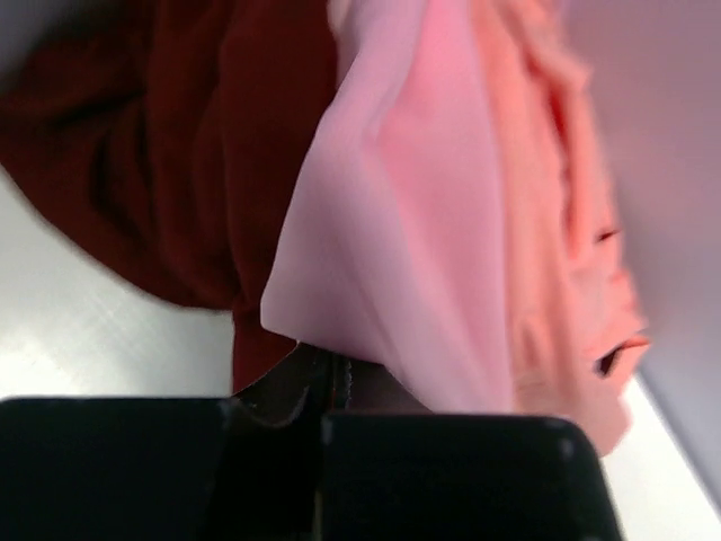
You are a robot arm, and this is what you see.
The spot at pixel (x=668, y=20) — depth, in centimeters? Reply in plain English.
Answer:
The estimated depth of the spot at pixel (x=668, y=20) from the camera is 16.8 cm.
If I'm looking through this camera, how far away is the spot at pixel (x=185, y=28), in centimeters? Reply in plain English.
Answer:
The spot at pixel (x=185, y=28) appears at a camera distance of 16.1 cm.
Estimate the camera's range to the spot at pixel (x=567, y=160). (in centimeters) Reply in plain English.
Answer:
The spot at pixel (x=567, y=160) appears at a camera distance of 16.5 cm.
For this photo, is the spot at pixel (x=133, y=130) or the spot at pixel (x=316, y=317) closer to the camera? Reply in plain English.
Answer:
Between the spot at pixel (x=133, y=130) and the spot at pixel (x=316, y=317), the lens is nearest to the spot at pixel (x=316, y=317).
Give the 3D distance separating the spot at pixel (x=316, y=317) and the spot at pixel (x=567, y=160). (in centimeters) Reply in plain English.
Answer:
Straight-line distance, the spot at pixel (x=316, y=317) to the spot at pixel (x=567, y=160): 11.5 cm.
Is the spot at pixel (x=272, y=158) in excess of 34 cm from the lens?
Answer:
No
